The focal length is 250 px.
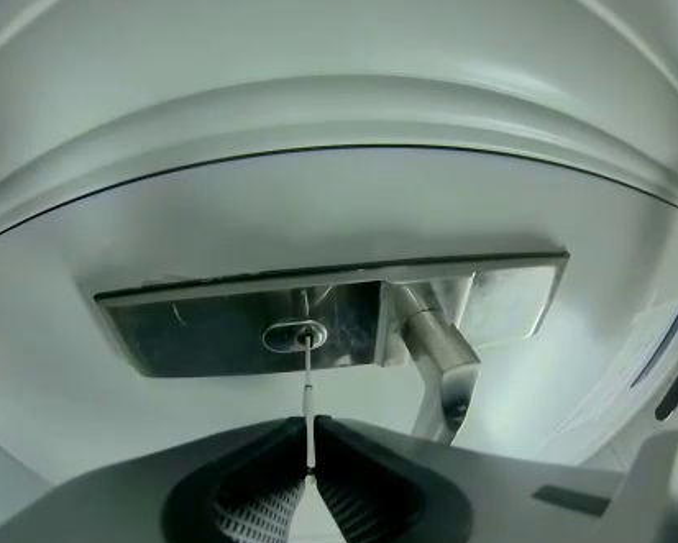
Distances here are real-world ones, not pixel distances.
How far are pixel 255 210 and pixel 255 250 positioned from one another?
20 mm

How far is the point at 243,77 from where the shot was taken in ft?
0.268

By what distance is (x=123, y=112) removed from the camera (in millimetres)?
75

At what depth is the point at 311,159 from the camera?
0.357 ft

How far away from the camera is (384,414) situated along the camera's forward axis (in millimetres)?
214

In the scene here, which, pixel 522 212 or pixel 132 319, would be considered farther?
pixel 522 212

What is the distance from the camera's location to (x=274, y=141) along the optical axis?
3.98 inches

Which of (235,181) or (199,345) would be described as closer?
(235,181)

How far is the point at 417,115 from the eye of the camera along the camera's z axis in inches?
4.09

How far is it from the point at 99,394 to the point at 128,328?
0.123 metres

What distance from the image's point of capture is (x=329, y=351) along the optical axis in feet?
0.478

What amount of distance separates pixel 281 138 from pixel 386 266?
0.270 ft

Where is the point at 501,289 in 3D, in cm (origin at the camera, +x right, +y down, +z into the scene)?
(10.3, 0.9, 14.6)

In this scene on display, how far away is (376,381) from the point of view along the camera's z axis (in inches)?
7.42

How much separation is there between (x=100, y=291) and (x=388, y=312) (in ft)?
0.582

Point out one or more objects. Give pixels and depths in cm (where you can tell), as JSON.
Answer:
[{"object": "round keyhole", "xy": [296, 335], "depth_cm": 13.5}, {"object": "lever handle", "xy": [437, 360], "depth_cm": 10.7}, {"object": "steel lock plate", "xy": [202, 332], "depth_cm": 12.5}, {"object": "thin silver key", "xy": [307, 397]}]

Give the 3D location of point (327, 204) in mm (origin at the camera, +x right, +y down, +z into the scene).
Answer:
(-5, -33, 119)
